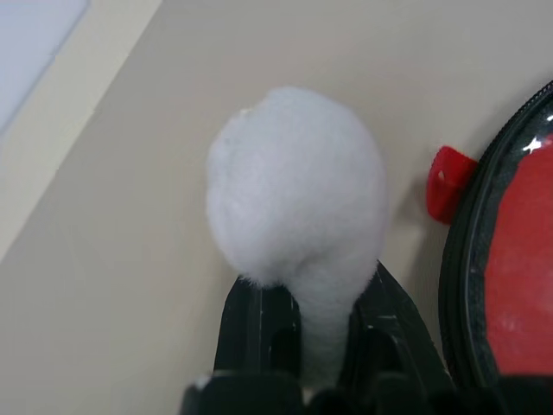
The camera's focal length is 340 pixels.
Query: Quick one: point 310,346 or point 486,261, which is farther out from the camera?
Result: Point 486,261
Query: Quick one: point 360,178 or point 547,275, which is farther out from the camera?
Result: Point 547,275
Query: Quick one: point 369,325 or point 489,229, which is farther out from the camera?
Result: Point 489,229
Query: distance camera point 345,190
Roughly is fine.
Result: 6 centimetres
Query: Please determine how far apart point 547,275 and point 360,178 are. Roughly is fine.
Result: 9 centimetres
